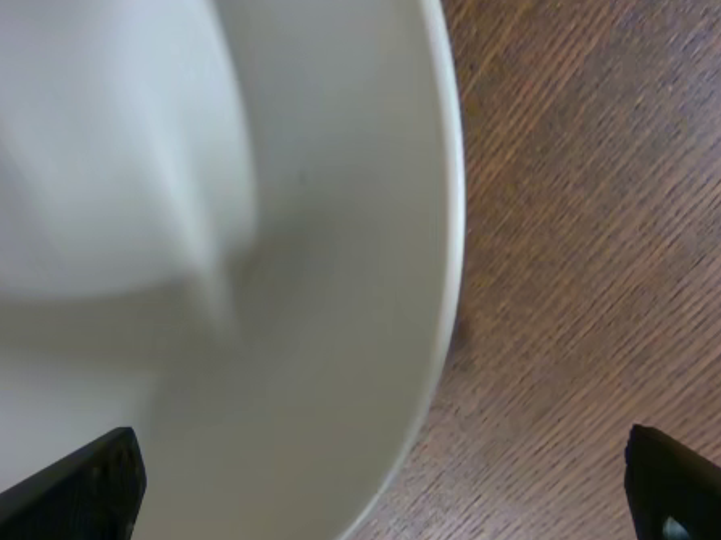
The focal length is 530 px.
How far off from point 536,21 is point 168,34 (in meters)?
0.073

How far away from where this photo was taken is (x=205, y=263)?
12.9 centimetres

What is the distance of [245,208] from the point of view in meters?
0.121

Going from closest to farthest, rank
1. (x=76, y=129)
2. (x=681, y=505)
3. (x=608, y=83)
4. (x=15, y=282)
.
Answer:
(x=681, y=505), (x=608, y=83), (x=76, y=129), (x=15, y=282)

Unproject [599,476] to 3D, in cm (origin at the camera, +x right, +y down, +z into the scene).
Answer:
(6.4, 5.5, 13.8)

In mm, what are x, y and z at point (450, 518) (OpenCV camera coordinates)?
(26, 73, 152)

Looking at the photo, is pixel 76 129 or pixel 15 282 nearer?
pixel 76 129

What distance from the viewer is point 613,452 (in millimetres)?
134

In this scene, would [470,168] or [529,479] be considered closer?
[470,168]

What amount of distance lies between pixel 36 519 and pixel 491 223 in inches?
3.74

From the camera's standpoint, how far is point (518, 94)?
0.336ft

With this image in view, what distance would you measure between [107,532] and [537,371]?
0.317 ft

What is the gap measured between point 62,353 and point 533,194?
13.2 centimetres

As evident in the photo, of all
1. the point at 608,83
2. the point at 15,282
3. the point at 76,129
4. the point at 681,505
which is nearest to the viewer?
the point at 681,505

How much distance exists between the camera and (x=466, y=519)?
5.97 inches

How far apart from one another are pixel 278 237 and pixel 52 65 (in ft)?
0.201

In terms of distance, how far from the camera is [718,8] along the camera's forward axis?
3.59 inches

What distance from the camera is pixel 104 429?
0.516 feet

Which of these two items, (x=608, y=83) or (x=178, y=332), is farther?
(x=178, y=332)

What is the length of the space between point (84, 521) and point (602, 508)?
128mm

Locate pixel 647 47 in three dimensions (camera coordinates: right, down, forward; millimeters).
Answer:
(54, -42, 96)

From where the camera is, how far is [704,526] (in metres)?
0.067

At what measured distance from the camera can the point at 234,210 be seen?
0.400ft
